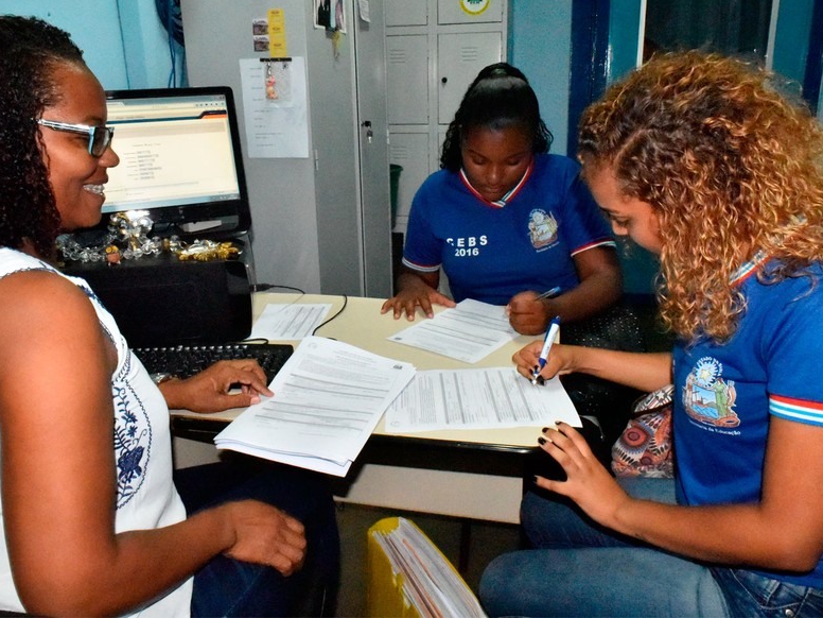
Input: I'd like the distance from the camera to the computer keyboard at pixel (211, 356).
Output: Looks like 134.6 cm.
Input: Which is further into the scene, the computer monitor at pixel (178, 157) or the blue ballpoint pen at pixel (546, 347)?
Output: The computer monitor, by depth.
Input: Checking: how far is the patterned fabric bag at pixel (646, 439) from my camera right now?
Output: It's roughly 126.1 cm from the lens.
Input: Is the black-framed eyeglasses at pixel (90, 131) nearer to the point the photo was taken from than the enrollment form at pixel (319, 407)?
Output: Yes
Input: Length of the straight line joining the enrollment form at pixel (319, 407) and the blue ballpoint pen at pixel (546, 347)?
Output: Around 37.1 cm.
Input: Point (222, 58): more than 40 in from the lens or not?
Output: Yes
